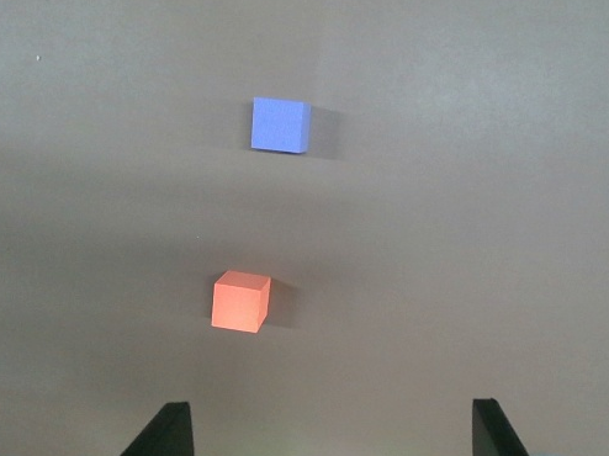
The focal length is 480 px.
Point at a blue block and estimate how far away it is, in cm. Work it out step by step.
Position in the image: (280, 121)
Opposite edges: (253, 122), (308, 128)
Apparent size = sqrt((308 - 253)^2 + (128 - 122)^2) = 55 px
Actual size: about 6.5 cm
Depth = focal length * actual size / apparent size = 480 * 6.5 / 55 = 56.7 cm
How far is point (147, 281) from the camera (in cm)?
68.7
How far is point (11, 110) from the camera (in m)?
0.64
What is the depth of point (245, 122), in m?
0.63
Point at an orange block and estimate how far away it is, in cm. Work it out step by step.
Position in the image: (242, 293)
Opposite edges: (236, 330), (245, 273)
Apparent size = sqrt((245 - 236)^2 + (330 - 273)^2) = 58 px
Actual size: about 7.9 cm
Depth = focal length * actual size / apparent size = 480 * 7.9 / 58 = 65.4 cm
